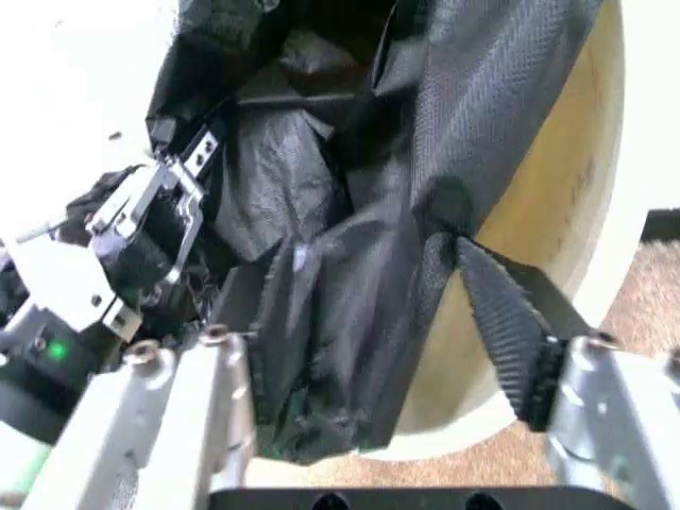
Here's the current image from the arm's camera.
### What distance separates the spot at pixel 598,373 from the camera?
7.3 cm.

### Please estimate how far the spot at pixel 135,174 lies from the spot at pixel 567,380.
21.8 cm.

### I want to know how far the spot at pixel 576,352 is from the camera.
7.7 cm.

